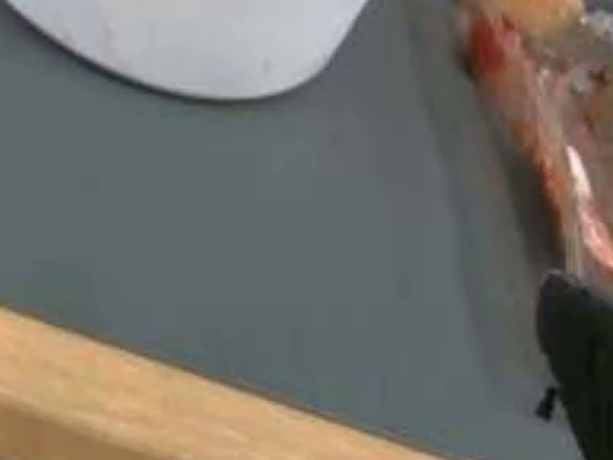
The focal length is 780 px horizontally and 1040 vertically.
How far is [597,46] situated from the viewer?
1.423 feet

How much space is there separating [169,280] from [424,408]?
0.09m

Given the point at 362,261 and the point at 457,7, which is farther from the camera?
the point at 457,7

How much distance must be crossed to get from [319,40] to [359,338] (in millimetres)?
93

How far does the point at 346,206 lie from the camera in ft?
1.00

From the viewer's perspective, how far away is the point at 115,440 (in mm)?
206

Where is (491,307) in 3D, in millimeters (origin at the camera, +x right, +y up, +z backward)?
(67, -22, -306)

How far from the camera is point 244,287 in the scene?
0.26 m

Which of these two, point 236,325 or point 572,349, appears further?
point 236,325

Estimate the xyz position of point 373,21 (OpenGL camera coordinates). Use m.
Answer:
(0.030, 0.076, -0.399)

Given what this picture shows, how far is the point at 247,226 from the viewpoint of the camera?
27.5 cm

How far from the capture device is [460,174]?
1.156 ft

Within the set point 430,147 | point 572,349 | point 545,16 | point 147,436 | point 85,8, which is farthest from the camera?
point 545,16

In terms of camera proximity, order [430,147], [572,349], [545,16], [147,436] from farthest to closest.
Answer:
[545,16] → [430,147] → [147,436] → [572,349]

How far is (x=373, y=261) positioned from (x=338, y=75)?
3.45 inches

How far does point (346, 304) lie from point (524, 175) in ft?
0.44

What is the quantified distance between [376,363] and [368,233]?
5.0 cm

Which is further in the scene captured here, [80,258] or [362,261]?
[362,261]

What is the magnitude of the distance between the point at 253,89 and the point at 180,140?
0.04 m

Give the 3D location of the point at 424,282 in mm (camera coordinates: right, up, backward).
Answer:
(42, -15, -299)

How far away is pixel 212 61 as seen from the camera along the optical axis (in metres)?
0.28

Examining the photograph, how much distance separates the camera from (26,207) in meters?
0.23

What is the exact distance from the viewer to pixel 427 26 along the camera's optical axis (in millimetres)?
420
